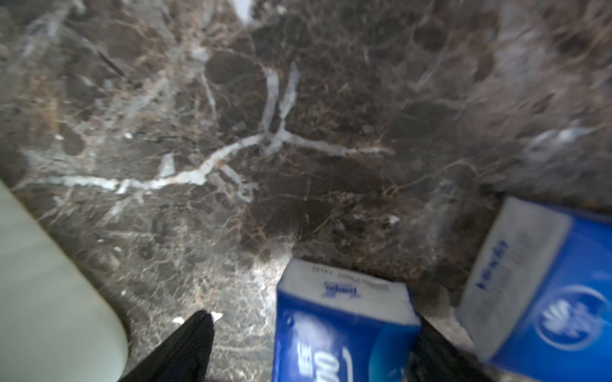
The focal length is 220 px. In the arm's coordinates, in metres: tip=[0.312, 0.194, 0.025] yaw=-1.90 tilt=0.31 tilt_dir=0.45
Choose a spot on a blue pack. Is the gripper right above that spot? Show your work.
Blue pack: at (341, 330)
Going straight down, the gripper lands at: (304, 318)
Error right in the image: about 0.016 m
Error up in the image: about 0.011 m, ignoring height (the point only appears below the landing spot because of the viewpoint)
Image right, in the arm's axes = (cos(yaw), sin(yaw)) = (cos(-1.90), sin(-1.90)) = (-0.323, -0.946)
Image up, in the arm's axes = (-sin(yaw), cos(yaw)) = (0.946, -0.323)
Move = error right * image right + error up * image up = 0.016 * (-0.323, -0.946) + 0.011 * (0.946, -0.323) = (0.005, -0.019) m
Target = tip + move = (0.312, 0.194) + (0.005, -0.019) = (0.317, 0.175) m
Distance to move = sqrt(0.005^2 + (-0.019)^2) = 0.01965 m
Lined up (within 0.02 m)? 0.01965 < 0.02, so yes
